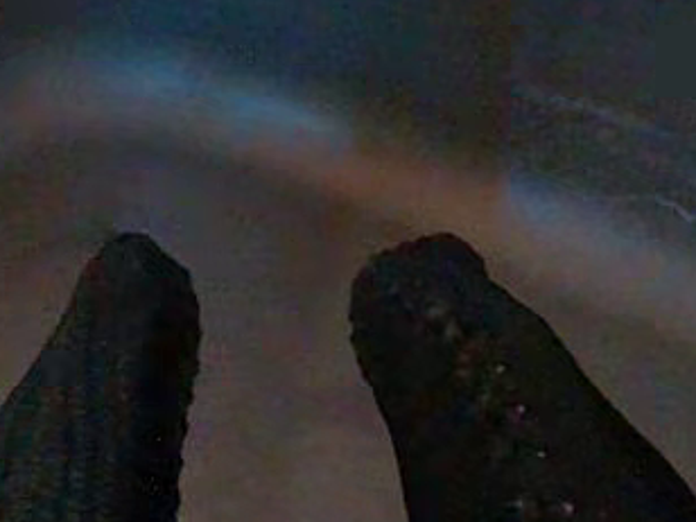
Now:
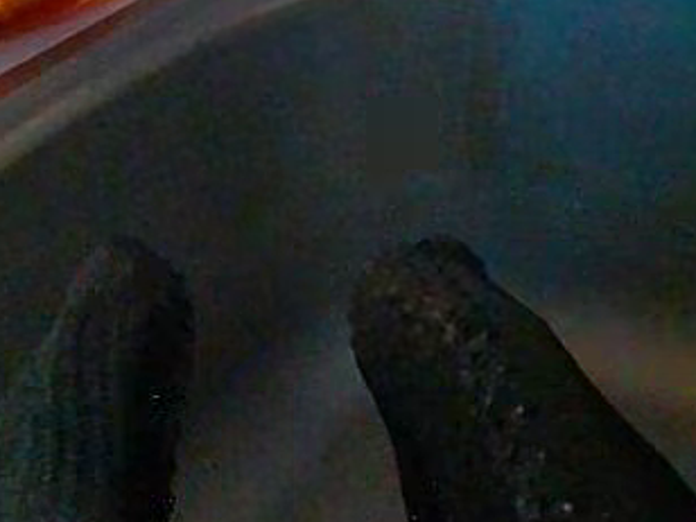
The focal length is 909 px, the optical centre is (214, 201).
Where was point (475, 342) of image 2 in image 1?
on the gripper
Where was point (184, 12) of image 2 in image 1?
out of view
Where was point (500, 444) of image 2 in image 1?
on the gripper
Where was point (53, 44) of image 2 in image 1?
out of view
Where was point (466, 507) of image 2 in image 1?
on the gripper
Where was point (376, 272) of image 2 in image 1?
on the gripper
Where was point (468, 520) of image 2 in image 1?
on the gripper
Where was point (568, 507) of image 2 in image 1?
on the gripper
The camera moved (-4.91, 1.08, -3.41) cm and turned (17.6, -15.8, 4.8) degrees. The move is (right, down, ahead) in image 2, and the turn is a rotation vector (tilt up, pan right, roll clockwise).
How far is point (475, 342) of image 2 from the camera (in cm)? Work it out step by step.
Same point in image 1: it moves with the camera, so can't triangulate
Depth ≈ 7.6 cm
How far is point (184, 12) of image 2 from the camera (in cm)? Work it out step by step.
Same point in image 1: out of view, so can't triangulate
Depth ≈ 31.2 cm
